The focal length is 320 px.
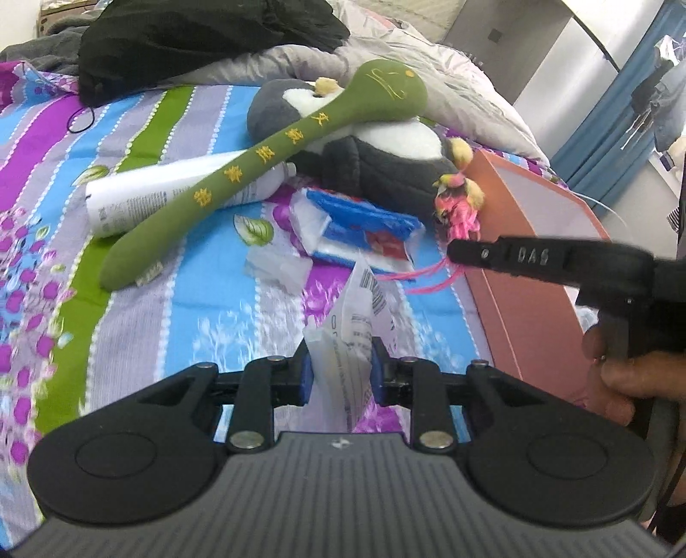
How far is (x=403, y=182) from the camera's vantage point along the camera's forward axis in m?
0.353

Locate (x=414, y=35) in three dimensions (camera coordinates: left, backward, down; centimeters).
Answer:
(-28.1, -98.3, -90.8)

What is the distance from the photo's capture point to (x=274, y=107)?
343mm

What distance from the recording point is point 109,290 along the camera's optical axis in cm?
22.9

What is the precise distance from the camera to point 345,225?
1.085 ft

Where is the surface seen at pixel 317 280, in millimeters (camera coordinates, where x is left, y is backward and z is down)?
(25, -313, 11)

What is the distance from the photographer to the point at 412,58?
81.8cm

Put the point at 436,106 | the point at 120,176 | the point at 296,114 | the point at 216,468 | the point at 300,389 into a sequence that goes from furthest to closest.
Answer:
1. the point at 436,106
2. the point at 296,114
3. the point at 120,176
4. the point at 300,389
5. the point at 216,468

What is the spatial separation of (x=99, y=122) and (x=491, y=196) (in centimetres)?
56.0

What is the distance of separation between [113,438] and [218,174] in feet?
0.859

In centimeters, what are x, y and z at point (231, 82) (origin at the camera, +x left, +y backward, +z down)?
(18.8, -45.6, -31.9)

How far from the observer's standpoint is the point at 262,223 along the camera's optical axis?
13.01 inches

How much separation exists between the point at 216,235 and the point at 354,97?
0.218m

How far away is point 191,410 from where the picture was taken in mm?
68

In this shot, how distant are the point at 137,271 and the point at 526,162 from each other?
3.042ft

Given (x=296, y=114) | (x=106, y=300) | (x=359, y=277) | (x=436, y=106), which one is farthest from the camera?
(x=436, y=106)

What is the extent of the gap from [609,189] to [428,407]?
2526mm

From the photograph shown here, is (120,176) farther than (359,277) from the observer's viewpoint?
Yes

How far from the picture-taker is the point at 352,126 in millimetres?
356

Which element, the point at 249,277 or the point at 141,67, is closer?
the point at 249,277

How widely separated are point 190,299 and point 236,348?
0.194 feet

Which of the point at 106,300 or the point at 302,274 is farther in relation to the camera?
the point at 302,274

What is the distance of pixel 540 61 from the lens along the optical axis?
133.3 cm
